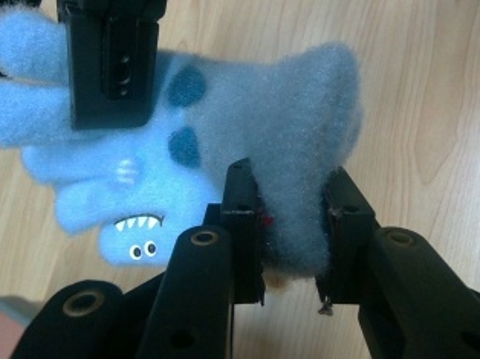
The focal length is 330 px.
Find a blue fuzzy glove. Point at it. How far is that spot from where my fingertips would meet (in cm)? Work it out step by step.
Where the fingertips would meet: pixel (280, 198), depth ≈ 11.4 cm
Blue fuzzy glove: pixel (234, 130), depth ≈ 9.4 cm
Forward = object depth − fingertip depth = 9.4 − 11.4 = -2.0 cm
Right of the fingertips ≈ -1.5 cm
Down from the fingertips ≈ -2.0 cm
Distance = √(forward² + right² + down²) = √((-2.0)² + (-1.5)² + (-2.0)²) = 3.2 cm
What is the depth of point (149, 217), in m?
0.103
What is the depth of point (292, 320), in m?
0.217
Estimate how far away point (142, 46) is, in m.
0.092
